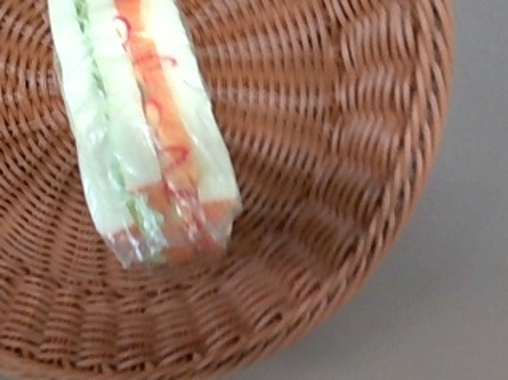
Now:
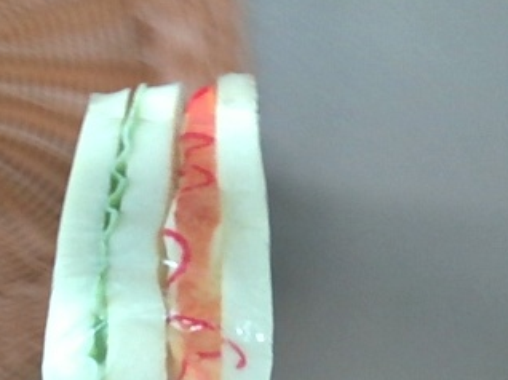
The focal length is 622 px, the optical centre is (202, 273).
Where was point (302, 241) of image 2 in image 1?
[474, 221]
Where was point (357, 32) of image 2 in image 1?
out of view
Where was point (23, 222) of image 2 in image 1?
hidden
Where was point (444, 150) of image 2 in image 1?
out of view
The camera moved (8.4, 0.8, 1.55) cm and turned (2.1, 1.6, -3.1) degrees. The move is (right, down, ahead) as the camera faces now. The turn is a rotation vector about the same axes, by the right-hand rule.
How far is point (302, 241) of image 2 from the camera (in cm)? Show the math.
Same point in image 1: (474, 221)
Lens distortion: small
With the camera's turn undone = (474, 221) rotated by (-2.1, -1.6, 3.1) degrees = (455, 258)
Disparity in x = 455 - 302 = 153 px
Pixels from centre = 455 - 202 = 253 px
Depth = (focal length · move right - pixels from centre · move ahead) / disparity = (622 · 8.4 - 253 · 1.55) / 153 = (5224.8 - 392.15) / 153 = 4832.65 / 153 = 31.6 cm
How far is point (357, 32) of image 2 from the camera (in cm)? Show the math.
Same point in image 1: out of view, so can't triangulate
Depth by eye ≈ 28.2 cm
